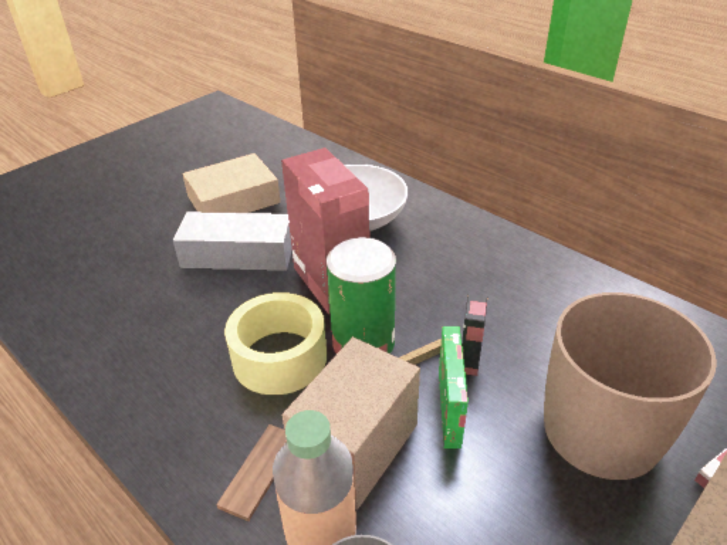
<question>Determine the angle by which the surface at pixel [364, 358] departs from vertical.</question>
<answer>90 degrees</answer>
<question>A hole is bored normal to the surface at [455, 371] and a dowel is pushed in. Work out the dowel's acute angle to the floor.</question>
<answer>89 degrees</answer>
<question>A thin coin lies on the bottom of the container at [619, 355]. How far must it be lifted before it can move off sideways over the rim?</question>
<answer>0.11 meters</answer>
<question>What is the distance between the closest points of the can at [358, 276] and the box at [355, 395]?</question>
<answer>0.03 meters</answer>
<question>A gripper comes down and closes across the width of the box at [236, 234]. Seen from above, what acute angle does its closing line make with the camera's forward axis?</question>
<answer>4 degrees</answer>
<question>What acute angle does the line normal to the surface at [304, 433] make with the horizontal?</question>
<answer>90 degrees</answer>
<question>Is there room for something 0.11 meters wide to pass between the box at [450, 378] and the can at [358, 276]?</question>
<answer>no</answer>
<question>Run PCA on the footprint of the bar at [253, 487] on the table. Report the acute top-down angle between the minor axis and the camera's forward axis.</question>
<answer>67 degrees</answer>
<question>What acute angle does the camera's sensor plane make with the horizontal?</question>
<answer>50 degrees</answer>
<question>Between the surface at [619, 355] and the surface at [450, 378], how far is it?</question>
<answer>0.17 meters</answer>
